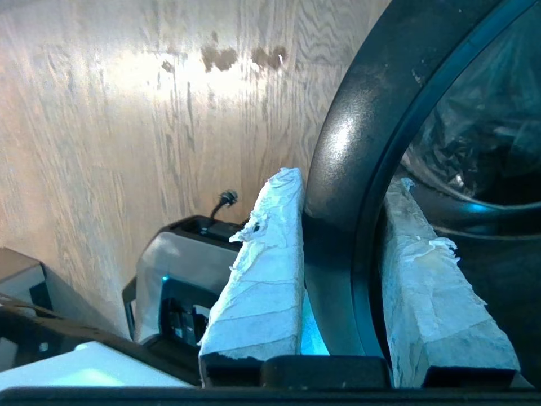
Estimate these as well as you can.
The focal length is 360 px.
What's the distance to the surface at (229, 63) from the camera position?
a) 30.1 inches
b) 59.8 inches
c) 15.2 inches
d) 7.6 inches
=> a
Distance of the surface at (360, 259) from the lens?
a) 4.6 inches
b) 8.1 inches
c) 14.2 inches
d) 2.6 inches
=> a
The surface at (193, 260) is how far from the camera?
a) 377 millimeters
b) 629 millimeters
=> b
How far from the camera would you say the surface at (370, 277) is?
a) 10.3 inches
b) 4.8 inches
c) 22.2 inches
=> b
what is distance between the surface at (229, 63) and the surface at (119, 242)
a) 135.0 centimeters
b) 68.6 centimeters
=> b
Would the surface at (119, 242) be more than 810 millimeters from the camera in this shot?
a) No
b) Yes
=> b
